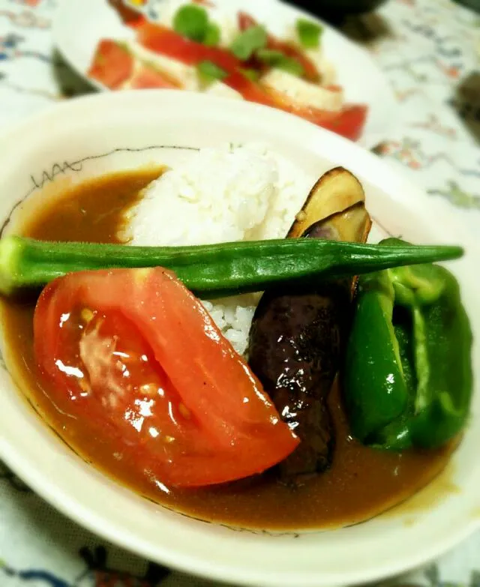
How wide is the green bell pepper located at <408, 358> from the gripper's point of view (millimeters)? Answer in a sentence.
The width of the green bell pepper located at <408, 358> is 32 mm.
Not the length, the width: how wide is the grilled eggplant slice located at <309, 329> (millimeters)? Answer in a sentence.
For the grilled eggplant slice located at <309, 329>, the width is 24 mm.
What's the red tomato wedge located at <155, 378>'s width (millimeters)? Answer in a sentence.
The physical width of the red tomato wedge located at <155, 378> comes out to 40 mm.
What is the real-world size of the grilled eggplant slice located at <309, 329> at its longest (millimeters)? Answer in a sentence.
The actual length of the grilled eggplant slice located at <309, 329> is close to 80 mm.
Check the length of the green bell pepper located at <408, 358>. I need it in millimeters. Answer in a sentence.
The longest visible dimension of the green bell pepper located at <408, 358> is 54 mm.
Could you tell me how long the red tomato wedge located at <155, 378> is in the real world (millimeters)? Answer in a sentence.
Measured end to end, the red tomato wedge located at <155, 378> is approximately 68 mm.
Distance of the green bell pepper located at <408, 358> relative to the green herb leaf located at <280, 61> (millimeters)? Answer in a sentence.
The distance separating the green herb leaf located at <280, 61> and the green bell pepper located at <408, 358> is roughly 177 mm.
